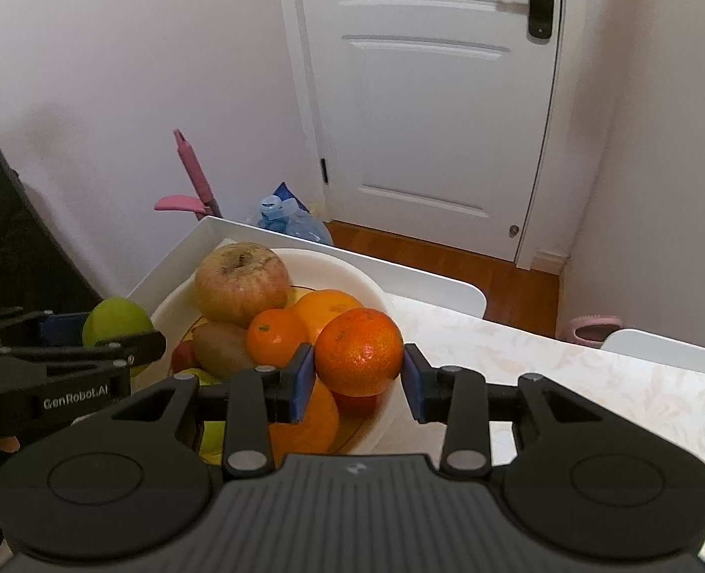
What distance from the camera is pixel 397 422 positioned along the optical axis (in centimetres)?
23.9

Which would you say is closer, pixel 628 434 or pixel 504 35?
pixel 628 434

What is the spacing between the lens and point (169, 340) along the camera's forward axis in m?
0.275

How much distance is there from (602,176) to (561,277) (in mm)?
453

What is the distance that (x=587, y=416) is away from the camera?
6.9 cm

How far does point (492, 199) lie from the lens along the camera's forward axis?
1163 millimetres

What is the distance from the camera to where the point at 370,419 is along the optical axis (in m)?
0.217

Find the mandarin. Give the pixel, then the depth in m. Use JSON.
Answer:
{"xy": [359, 352], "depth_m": 0.126}

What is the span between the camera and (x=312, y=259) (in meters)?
0.301

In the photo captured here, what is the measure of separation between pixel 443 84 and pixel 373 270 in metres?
0.899

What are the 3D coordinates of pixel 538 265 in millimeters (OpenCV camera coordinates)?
(694, -73, 1270)

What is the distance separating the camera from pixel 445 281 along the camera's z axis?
273 millimetres

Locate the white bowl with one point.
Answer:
[375,302]

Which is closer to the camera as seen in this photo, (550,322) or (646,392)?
(646,392)

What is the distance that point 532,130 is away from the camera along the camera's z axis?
0.922 metres

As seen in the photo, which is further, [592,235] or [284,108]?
[284,108]

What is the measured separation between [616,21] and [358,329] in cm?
103.5

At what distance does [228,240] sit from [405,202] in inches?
42.03

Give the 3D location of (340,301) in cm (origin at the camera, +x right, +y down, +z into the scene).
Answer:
(-0.8, 1.0, 25.0)
